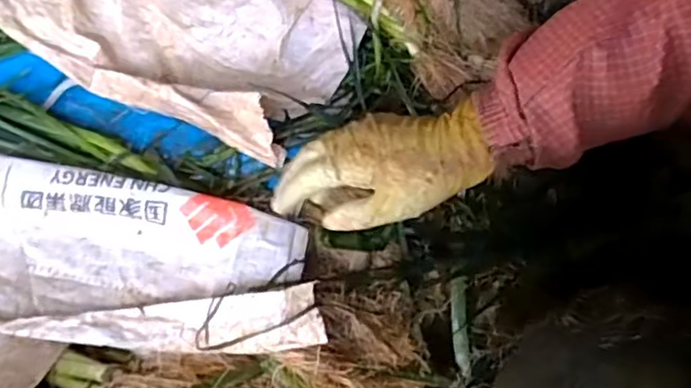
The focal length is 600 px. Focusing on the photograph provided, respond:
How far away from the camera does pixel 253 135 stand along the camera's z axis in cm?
55.7

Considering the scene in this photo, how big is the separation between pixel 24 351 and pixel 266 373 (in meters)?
0.199

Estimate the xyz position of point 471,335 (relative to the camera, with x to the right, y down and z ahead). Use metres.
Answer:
(0.141, 0.157, 0.681)

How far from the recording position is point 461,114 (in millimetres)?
412

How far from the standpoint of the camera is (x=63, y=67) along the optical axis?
654mm

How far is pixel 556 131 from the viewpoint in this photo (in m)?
0.374

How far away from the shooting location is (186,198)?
0.535 metres

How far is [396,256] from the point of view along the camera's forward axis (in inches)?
23.18

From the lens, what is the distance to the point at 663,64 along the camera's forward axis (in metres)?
0.345

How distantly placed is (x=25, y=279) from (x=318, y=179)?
316 mm

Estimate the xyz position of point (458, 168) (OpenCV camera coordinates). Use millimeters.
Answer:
(75, -18, 403)

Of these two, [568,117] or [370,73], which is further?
[370,73]

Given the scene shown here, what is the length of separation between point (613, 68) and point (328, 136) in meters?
0.195

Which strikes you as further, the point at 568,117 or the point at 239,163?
the point at 239,163

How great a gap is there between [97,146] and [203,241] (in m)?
0.158

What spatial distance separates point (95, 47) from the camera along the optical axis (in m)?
0.640

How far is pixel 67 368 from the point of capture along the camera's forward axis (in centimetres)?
49.8

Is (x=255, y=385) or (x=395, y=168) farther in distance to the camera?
(x=255, y=385)

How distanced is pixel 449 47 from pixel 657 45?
294mm

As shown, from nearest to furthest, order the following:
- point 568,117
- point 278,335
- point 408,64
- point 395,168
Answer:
point 568,117 → point 395,168 → point 278,335 → point 408,64

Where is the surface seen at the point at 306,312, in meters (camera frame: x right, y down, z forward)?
(-0.032, 0.096, 0.495)

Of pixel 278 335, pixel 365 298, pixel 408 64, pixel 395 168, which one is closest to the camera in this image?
pixel 395 168

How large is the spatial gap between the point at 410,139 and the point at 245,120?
210 millimetres
